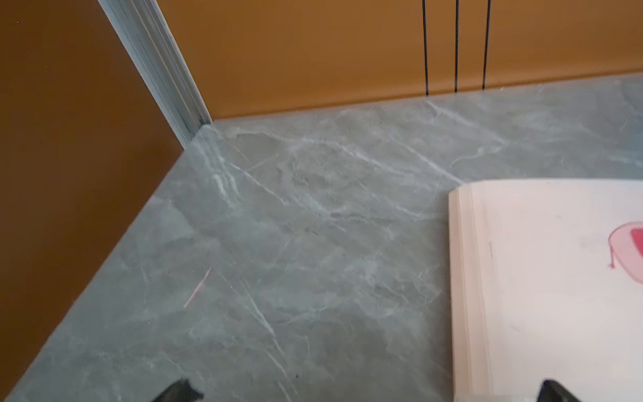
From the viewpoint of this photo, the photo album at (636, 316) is 17 centimeters away.
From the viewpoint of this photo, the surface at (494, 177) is 30 centimeters away.
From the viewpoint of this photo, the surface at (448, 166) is 32 centimeters away.
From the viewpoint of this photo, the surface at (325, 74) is 47 centimeters away.
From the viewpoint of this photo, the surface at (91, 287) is 33 centimeters away.
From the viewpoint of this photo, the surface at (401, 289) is 24 centimeters away.
